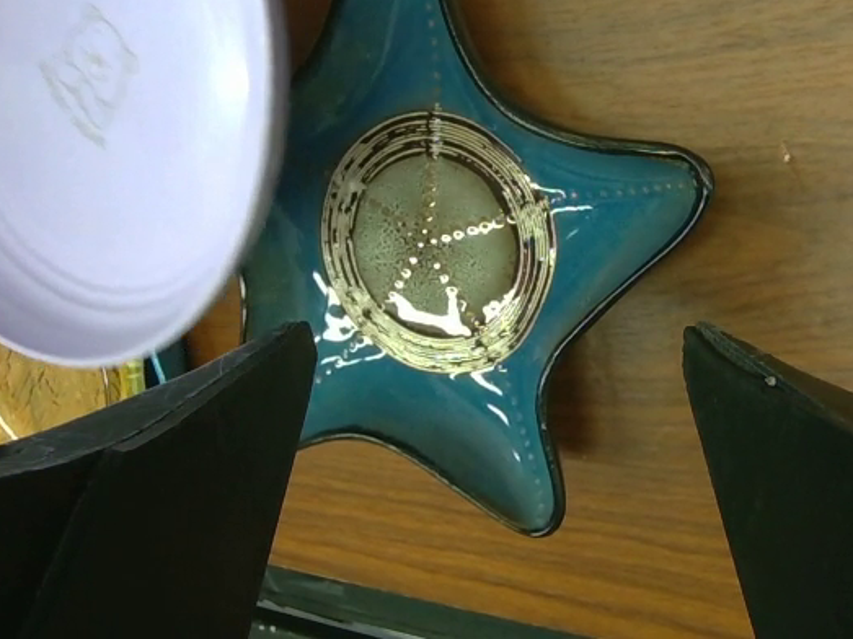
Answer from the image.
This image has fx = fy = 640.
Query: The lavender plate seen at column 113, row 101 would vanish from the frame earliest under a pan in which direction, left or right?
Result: right
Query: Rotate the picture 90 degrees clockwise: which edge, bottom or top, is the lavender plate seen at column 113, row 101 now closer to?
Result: top
